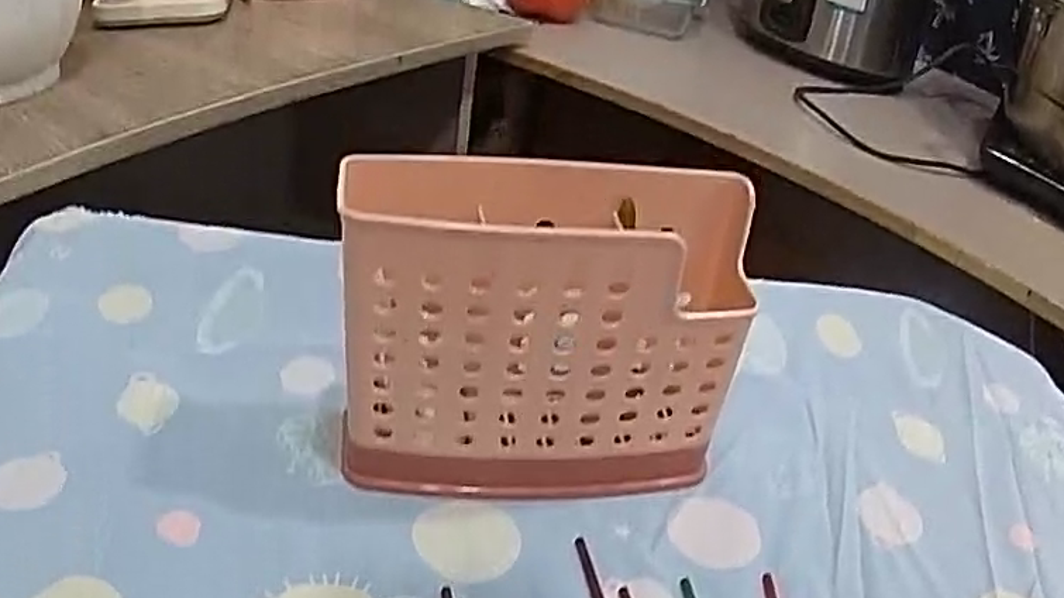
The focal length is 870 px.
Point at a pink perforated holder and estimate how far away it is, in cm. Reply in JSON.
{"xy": [530, 344], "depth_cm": 36.7}
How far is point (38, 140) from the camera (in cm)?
57.8
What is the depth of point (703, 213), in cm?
39.2
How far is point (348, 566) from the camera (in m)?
0.385
